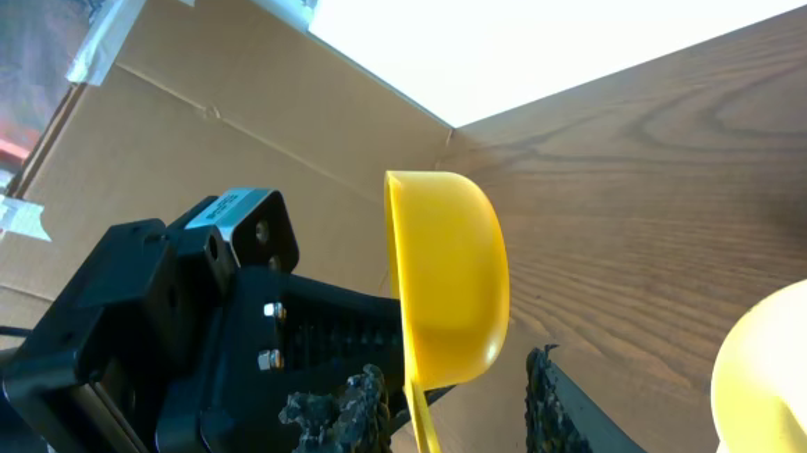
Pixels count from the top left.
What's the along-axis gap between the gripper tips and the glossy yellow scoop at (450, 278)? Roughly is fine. About 4cm.
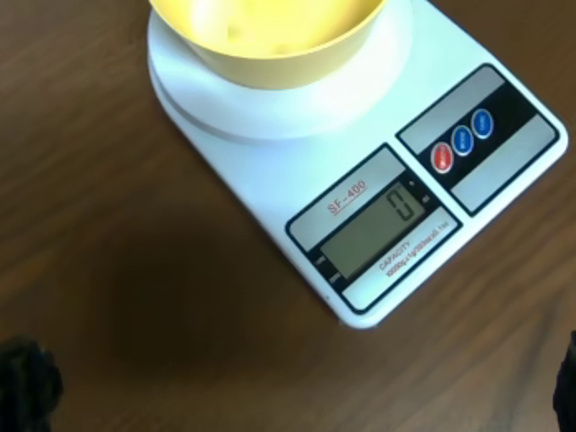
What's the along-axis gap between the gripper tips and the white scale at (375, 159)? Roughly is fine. About 17cm.
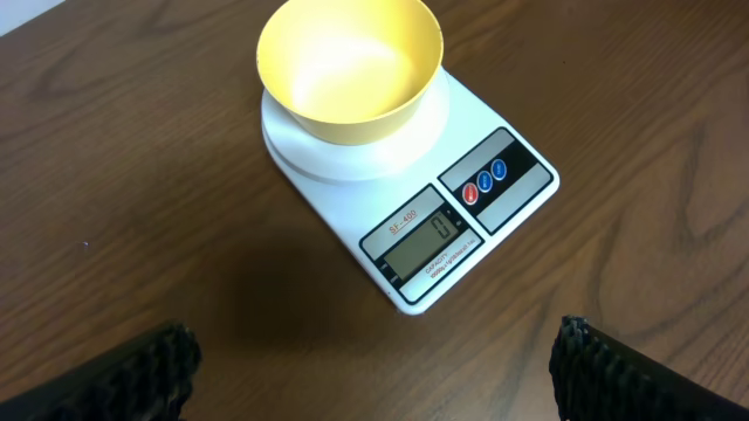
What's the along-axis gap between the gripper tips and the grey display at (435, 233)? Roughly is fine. About 16cm.
